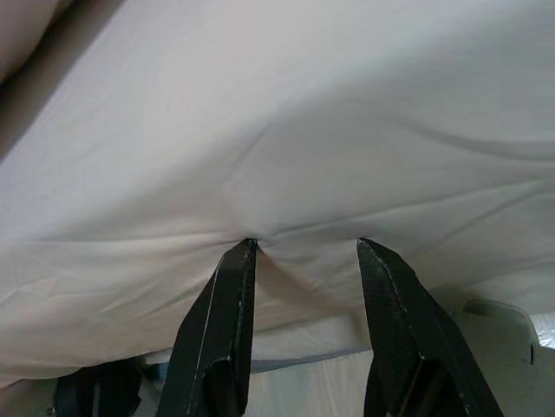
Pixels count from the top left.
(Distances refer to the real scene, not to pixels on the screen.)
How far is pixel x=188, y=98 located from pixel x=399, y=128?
It's about 5.2 centimetres.

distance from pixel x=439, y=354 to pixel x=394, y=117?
Approximately 4.9 centimetres.

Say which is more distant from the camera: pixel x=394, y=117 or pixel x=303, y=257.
The farther one is pixel x=303, y=257.

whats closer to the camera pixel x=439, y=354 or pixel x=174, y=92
Pixel x=439, y=354.

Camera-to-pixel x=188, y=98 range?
Close to 8.9 centimetres.

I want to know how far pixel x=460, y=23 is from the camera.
Pixel x=460, y=23 sits about 6.6 centimetres away.

